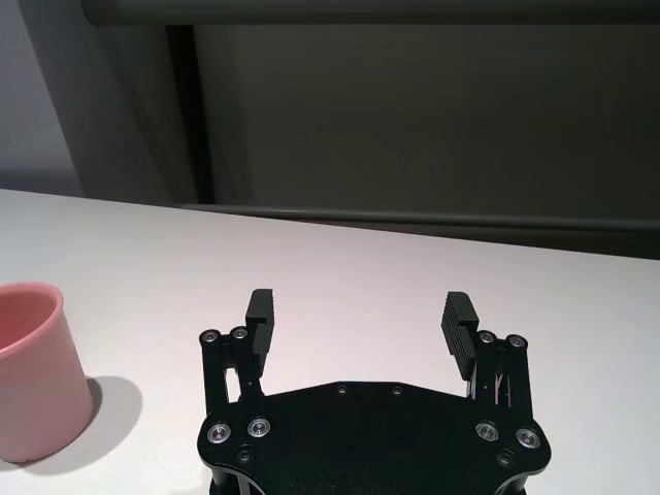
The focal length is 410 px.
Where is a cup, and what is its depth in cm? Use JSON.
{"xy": [33, 369], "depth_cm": 20.4}
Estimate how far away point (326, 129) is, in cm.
88.8
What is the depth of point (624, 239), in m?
0.925
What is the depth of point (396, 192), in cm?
94.8
